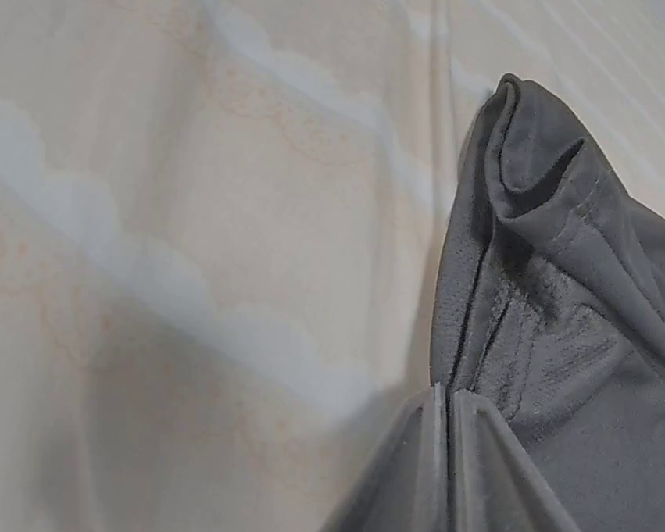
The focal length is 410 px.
For the spot at pixel [561, 428] versus the spot at pixel [343, 380], closer to the camera is the spot at pixel [343, 380].
For the spot at pixel [456, 173] versus the spot at pixel [630, 92], closer to the camera is the spot at pixel [456, 173].
For the spot at pixel [370, 206] versus the spot at pixel [159, 408], closer to the camera is the spot at pixel [159, 408].
The photo places the spot at pixel [396, 159] at a depth of 5.2 inches.
The actual distance between the spot at pixel [370, 206] and the spot at pixel [159, 408] is close to 3.0 inches.
The Euclidean distance from the spot at pixel [630, 92] to the spot at pixel [396, 159] measures 10.9 inches.
